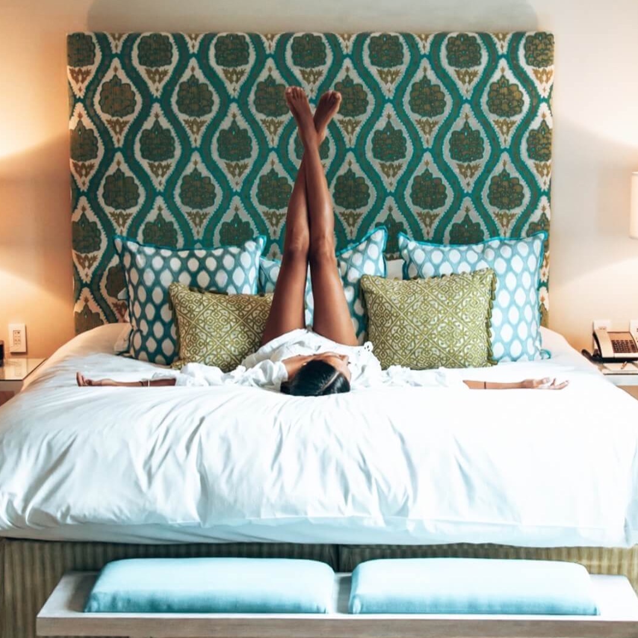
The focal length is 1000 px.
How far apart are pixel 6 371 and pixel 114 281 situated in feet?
1.99

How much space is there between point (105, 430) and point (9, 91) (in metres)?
2.22

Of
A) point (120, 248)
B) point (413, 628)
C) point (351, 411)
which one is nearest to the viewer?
point (413, 628)

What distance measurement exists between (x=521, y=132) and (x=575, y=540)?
2.20 meters

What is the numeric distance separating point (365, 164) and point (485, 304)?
940mm

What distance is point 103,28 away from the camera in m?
4.22

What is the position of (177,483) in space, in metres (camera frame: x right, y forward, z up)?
(-0.34, 2.43, -0.40)

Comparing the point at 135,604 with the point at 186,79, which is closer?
the point at 135,604

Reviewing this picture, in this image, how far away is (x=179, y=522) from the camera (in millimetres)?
2413

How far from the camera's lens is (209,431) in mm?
2516

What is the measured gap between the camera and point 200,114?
4189 mm

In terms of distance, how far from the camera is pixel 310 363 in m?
3.01

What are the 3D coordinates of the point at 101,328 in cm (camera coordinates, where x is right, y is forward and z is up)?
(-89, 409, -4)

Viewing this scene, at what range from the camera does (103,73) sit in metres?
4.16

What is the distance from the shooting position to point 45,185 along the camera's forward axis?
14.0ft

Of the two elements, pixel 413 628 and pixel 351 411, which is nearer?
pixel 413 628

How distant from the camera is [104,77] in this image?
4164 mm

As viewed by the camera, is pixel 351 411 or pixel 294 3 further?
pixel 294 3

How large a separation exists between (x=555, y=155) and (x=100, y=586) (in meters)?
2.83

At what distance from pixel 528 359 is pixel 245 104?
158 cm

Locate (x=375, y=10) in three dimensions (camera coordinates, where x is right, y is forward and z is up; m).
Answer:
(0.24, 4.20, 1.29)

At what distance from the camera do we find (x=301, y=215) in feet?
12.5

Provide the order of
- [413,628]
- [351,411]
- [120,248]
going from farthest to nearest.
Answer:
[120,248], [351,411], [413,628]
